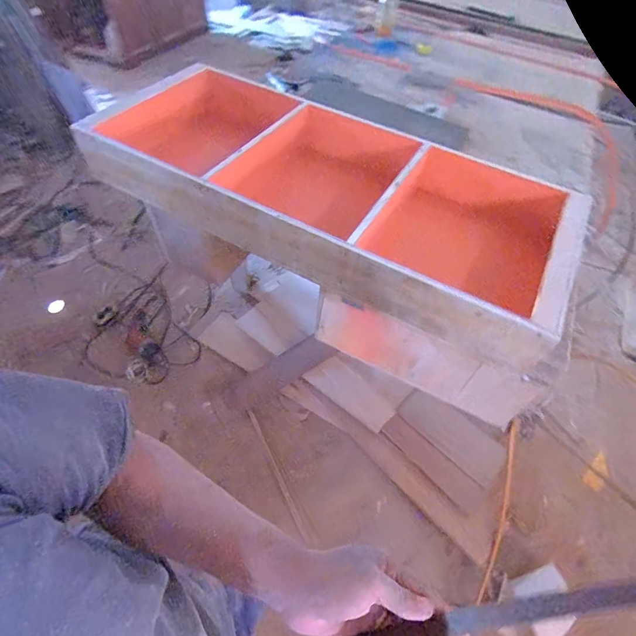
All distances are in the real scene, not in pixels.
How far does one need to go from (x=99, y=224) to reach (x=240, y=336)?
105.9 cm

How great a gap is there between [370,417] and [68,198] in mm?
2037

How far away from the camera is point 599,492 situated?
1.414 meters

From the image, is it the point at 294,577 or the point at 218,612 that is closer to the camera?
the point at 294,577

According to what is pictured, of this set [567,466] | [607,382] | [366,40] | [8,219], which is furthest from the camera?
[8,219]

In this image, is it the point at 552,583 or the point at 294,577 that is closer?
the point at 294,577

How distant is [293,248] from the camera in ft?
2.665

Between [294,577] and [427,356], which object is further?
[427,356]

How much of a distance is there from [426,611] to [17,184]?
2713 mm

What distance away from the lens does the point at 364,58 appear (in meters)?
1.874

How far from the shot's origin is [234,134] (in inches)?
50.85

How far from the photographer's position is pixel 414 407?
147.6cm

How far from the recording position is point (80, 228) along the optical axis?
2056mm

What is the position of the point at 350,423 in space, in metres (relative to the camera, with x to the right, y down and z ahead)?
(0.135, 0.441, 1.563)

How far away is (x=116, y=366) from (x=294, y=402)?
847mm

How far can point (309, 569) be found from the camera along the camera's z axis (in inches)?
13.24

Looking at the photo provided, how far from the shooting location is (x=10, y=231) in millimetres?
2135

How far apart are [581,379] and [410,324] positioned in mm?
1290

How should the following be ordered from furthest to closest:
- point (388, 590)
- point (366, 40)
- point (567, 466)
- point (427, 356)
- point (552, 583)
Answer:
point (366, 40) → point (567, 466) → point (552, 583) → point (427, 356) → point (388, 590)

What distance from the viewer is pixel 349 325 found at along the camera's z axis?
956 mm

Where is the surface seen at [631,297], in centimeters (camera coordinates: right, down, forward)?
(170.6, -11.0, 204.3)

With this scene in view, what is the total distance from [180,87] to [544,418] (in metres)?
1.782

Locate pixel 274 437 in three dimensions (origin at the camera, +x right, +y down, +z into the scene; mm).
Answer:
(-181, 501, 1575)
